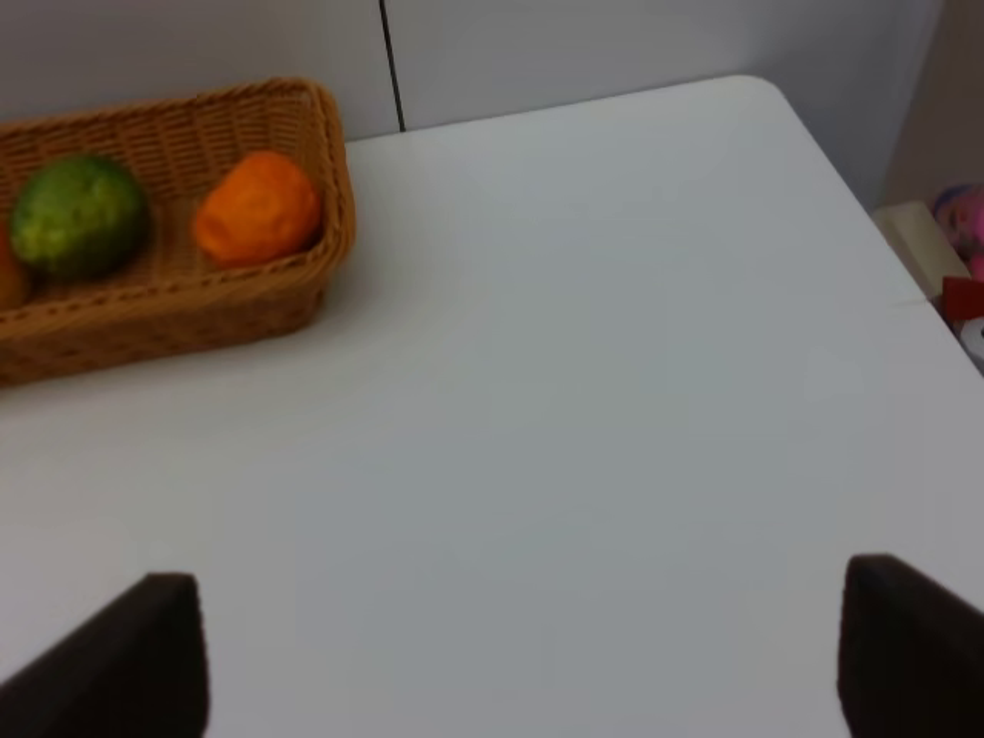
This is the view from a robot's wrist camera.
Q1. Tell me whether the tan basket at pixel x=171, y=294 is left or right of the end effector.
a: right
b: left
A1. b

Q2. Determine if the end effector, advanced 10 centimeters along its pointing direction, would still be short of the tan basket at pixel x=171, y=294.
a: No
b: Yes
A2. b

